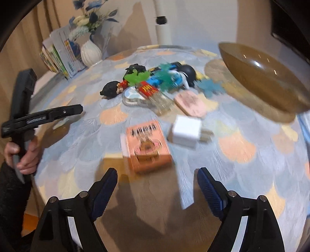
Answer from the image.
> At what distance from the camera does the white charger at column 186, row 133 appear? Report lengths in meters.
I'd estimate 0.121 meters.
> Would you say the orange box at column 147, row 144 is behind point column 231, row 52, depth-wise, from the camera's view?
no
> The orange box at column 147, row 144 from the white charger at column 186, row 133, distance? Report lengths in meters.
I get 0.042 meters.
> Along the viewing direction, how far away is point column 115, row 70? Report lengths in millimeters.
The depth is 301 millimeters.
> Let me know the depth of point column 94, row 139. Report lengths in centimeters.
The depth is 16.1 centimeters.
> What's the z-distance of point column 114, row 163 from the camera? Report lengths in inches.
I'd say 5.3 inches.
